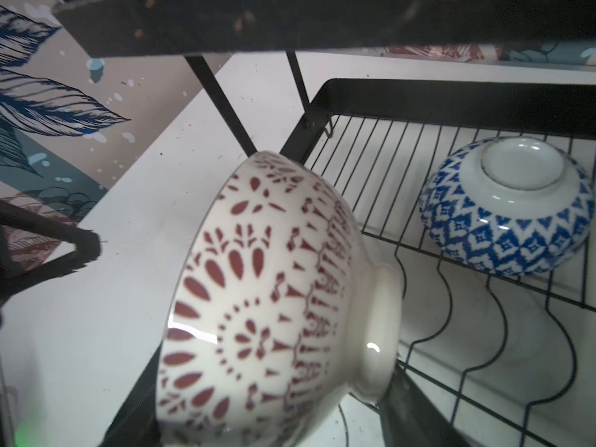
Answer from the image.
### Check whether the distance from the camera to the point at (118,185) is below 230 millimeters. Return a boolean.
false

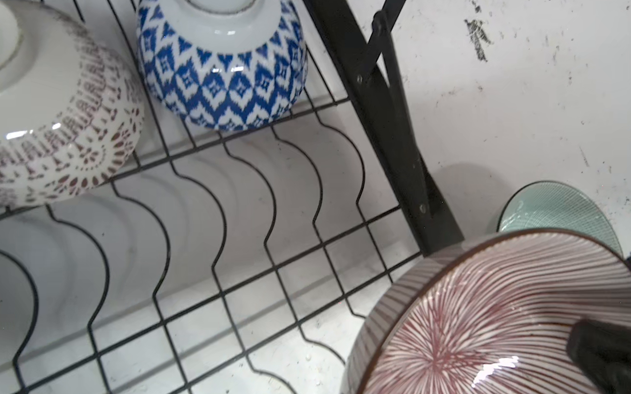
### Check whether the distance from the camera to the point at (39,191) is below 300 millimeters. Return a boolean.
true

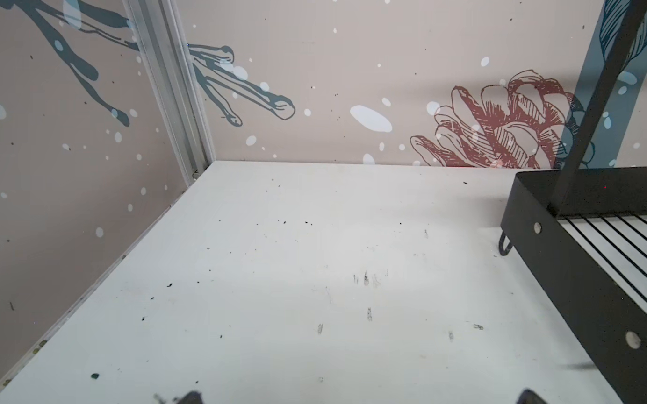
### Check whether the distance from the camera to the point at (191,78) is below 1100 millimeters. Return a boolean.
true

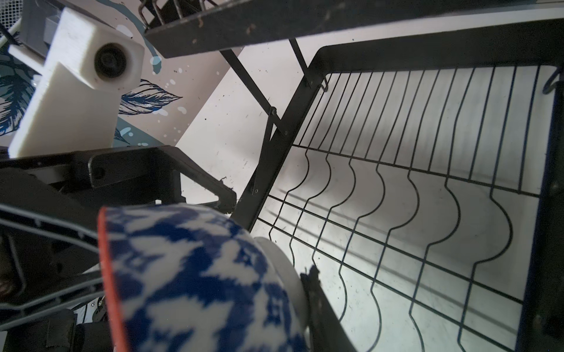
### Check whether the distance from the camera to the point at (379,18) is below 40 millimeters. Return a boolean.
false

